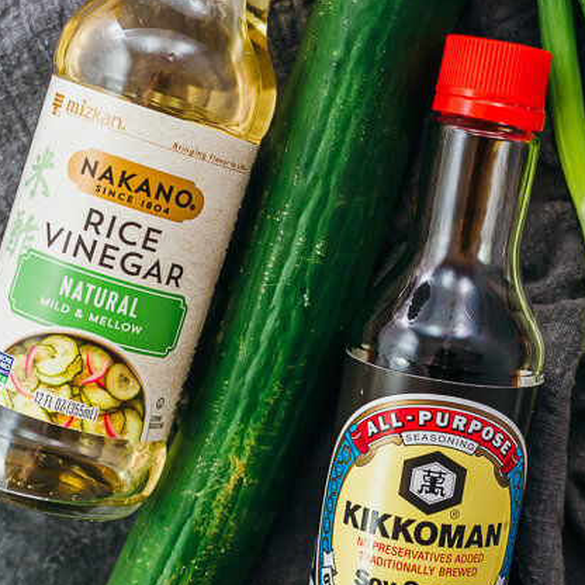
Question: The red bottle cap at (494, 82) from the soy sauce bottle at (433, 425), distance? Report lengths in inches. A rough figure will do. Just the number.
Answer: 4

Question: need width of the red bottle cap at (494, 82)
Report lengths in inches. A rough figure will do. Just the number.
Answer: 1

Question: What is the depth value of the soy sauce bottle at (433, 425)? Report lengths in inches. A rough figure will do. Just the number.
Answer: 14

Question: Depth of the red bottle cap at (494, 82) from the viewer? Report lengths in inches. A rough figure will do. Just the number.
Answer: 15

